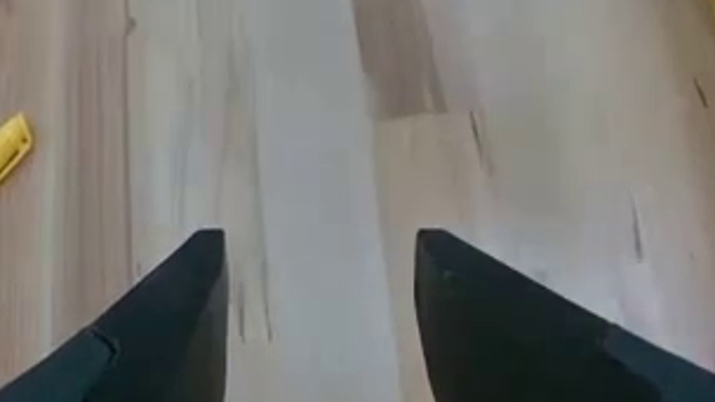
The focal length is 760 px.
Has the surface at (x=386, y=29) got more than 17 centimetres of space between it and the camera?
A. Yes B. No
A
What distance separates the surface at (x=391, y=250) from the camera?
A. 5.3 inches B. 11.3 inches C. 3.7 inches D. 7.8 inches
B
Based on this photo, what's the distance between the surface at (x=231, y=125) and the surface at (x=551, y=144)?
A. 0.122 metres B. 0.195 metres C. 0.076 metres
A
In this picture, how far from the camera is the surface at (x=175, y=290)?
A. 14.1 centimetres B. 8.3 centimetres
B
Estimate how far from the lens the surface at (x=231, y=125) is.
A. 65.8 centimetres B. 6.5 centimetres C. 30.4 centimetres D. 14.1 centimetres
C
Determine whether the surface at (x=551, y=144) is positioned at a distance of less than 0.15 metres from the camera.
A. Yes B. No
B
